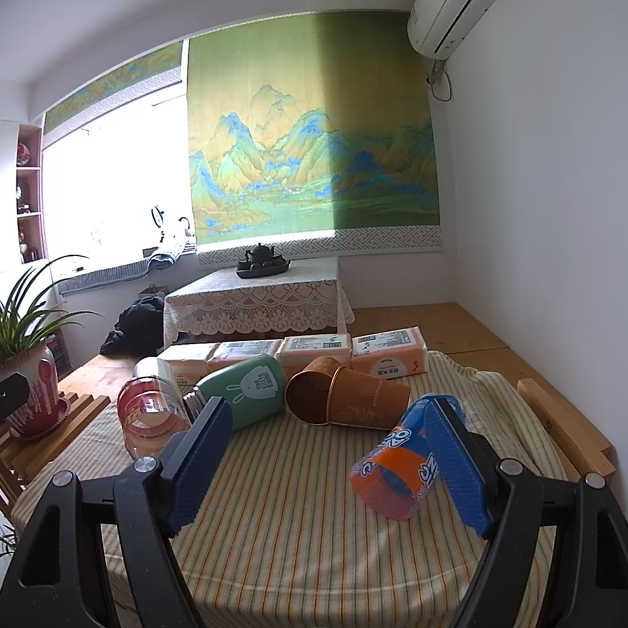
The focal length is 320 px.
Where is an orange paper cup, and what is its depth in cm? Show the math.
Position in the image: (364, 401)
Edge pixels: (360, 426), (374, 377)
Size in pixels = √((374 - 360)² + (426 - 377)²) = 51 px
Actual size ≈ 5.6 cm
Depth = focal length × actual size / size in pixels = 320 × 5.6 / 51 = 35.1 cm
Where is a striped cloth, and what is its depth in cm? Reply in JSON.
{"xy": [281, 546], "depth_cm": 20.5}
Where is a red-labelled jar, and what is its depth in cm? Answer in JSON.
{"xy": [151, 407], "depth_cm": 27.6}
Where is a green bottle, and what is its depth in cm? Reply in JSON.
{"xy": [253, 384], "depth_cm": 35.0}
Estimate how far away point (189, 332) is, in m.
1.203
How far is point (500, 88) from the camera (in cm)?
85.5
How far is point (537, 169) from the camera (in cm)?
79.8
